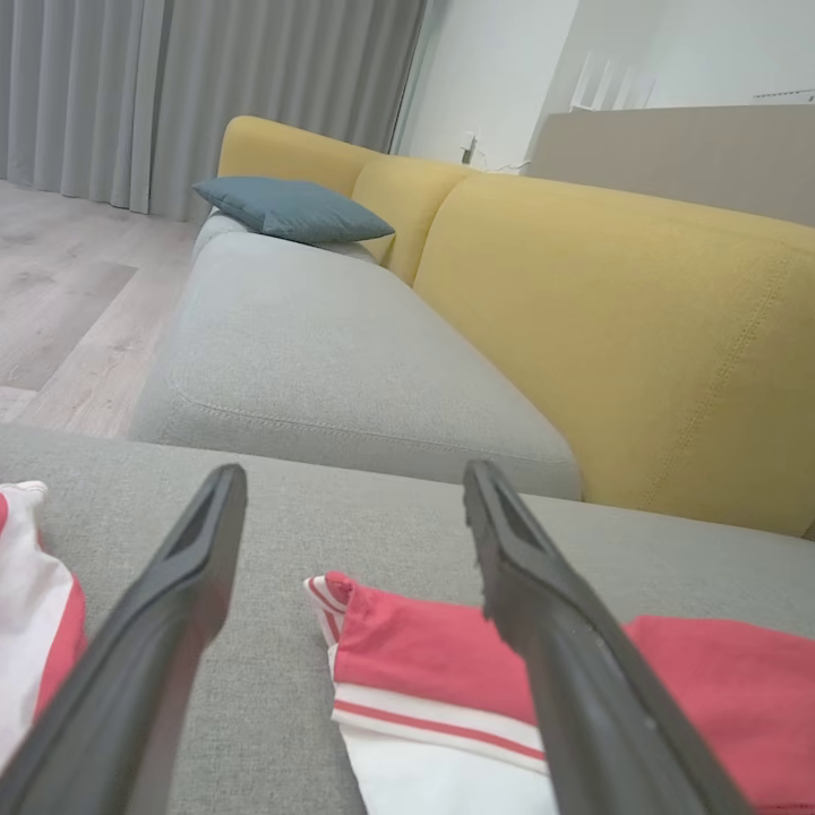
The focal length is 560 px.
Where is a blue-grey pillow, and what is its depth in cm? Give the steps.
Location: (292, 211)
Opposite edges: (207, 201), (384, 221)
Apparent span = √((384 - 207)² + (221 - 201)²) = 178 px
Physical span ≈ 55.9 cm
Depth = focal length × physical span / apparent span = 560 × 55.9 / 178 = 175.9 cm
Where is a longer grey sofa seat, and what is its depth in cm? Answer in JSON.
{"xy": [368, 524], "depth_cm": 38.4}
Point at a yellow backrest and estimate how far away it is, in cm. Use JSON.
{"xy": [700, 329], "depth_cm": 63.9}
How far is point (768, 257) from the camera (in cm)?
60.4
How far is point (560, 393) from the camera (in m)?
0.860
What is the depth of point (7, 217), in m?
2.459
